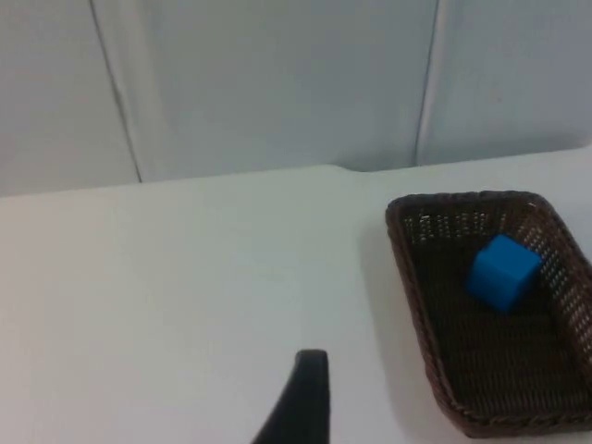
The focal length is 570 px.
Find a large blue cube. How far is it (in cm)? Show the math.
Position in the image: (502, 271)
Endpoints: (483, 302), (518, 243)
Apparent span = √((518 − 483)² + (302 − 243)²) = 69 px
Actual span ≈ 7.2 cm
Distance from the camera = focal length × actual span ÷ apparent span = 570 × 7.2 ÷ 69 = 59.5 cm
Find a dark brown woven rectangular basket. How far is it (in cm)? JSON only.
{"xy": [421, 304], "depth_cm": 53.7}
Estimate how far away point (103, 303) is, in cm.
62.8
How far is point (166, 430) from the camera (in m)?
0.517
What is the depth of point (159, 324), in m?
0.607
